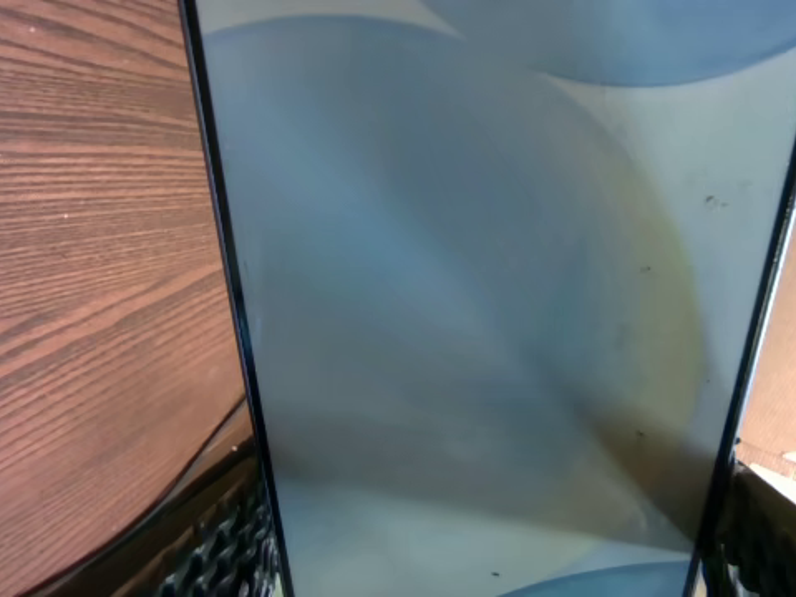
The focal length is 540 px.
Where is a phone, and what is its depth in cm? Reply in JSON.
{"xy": [506, 168], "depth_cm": 6.9}
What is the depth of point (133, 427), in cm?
33.5
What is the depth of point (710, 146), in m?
0.067
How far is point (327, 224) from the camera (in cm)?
7.2
